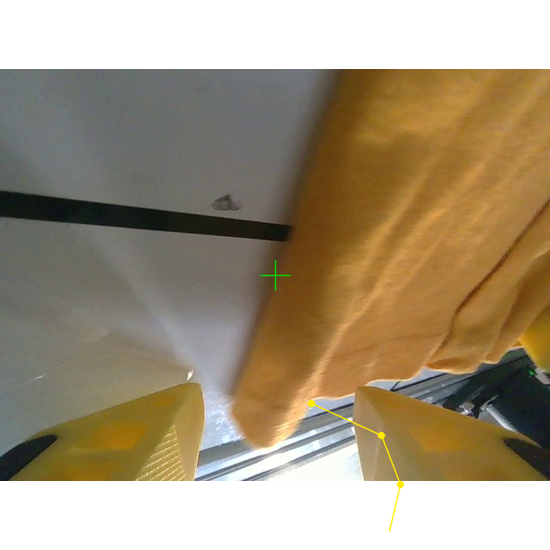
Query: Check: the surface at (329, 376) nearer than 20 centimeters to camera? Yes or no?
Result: yes
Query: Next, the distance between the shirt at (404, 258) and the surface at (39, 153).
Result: around 8.6 centimeters
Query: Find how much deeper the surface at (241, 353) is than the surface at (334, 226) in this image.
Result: around 2.3 centimeters
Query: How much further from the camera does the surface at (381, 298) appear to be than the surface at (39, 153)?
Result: around 6.3 centimeters
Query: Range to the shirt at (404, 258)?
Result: around 9.6 centimeters
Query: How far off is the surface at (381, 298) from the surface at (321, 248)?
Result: around 3.8 centimeters
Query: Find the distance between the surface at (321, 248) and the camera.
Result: around 7.8 centimeters
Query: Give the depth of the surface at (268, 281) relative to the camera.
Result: around 8.2 centimeters
